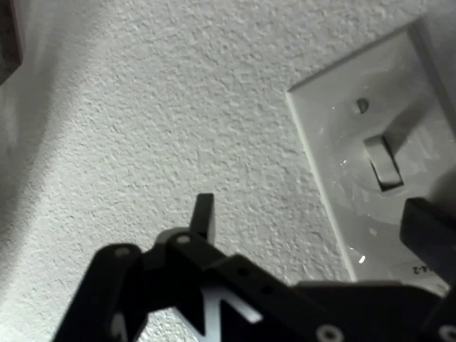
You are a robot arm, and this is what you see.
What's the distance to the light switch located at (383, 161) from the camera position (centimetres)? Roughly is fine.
16 cm or so.
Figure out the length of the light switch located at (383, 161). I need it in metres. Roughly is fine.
Best guess, 0.03 m.
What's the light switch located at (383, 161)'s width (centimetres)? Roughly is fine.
About 1 cm, judging by the image.
